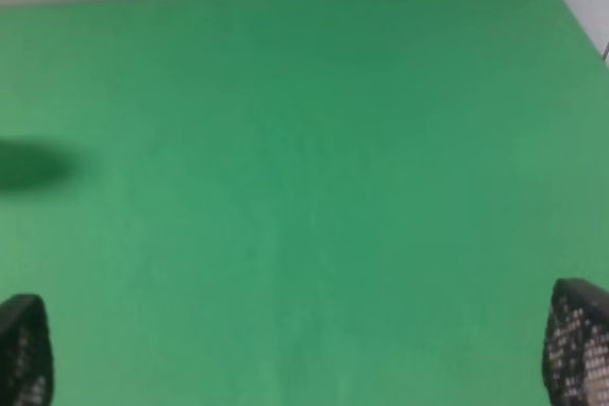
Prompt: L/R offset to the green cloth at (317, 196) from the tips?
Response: Right: 0.033 m.

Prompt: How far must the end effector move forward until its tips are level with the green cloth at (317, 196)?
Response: 0.330 m.

